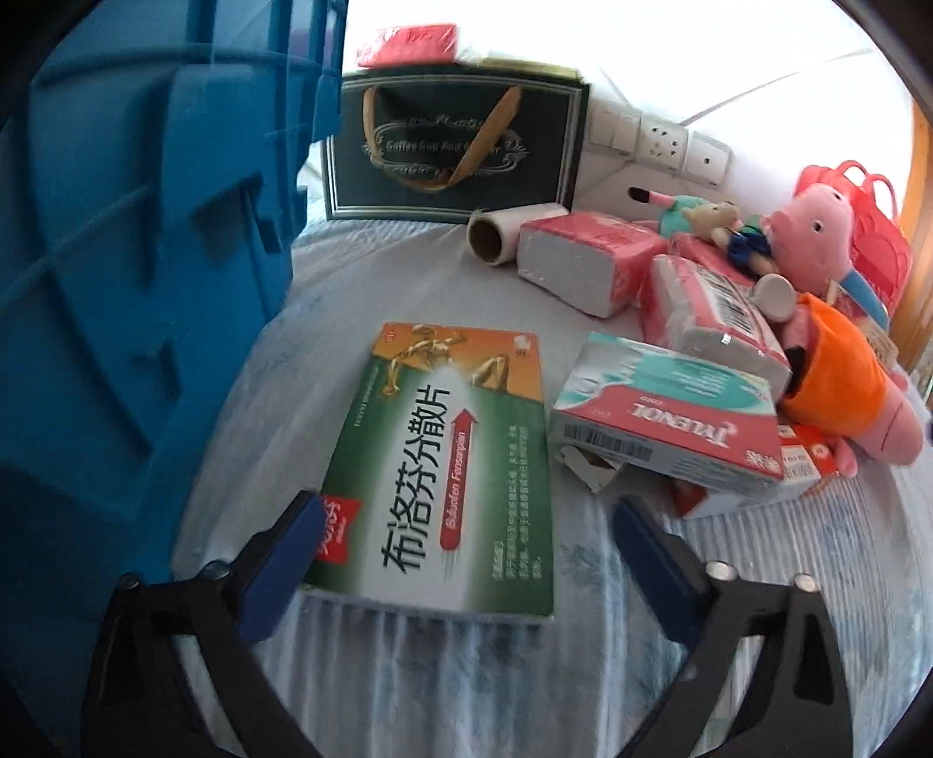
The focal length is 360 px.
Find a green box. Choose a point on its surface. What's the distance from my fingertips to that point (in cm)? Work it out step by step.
Where the fingertips would meet: at (464, 488), depth ~ 13.1 cm
Green box: at (444, 466), depth ~ 13.3 cm
Ahead = object depth - fingertip depth = 13.3 - 13.1 = 0.2 cm
Right of the fingertips ~ -0.8 cm
Down from the fingertips ~ -0.8 cm
Straight-line distance = sqrt(ahead**2 + right**2 + down**2) = sqrt(0.2**2 + (-0.8)**2 + (-0.8)**2) = 1.1 cm
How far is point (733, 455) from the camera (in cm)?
10.9
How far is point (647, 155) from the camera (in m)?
0.397
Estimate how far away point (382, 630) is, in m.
0.104
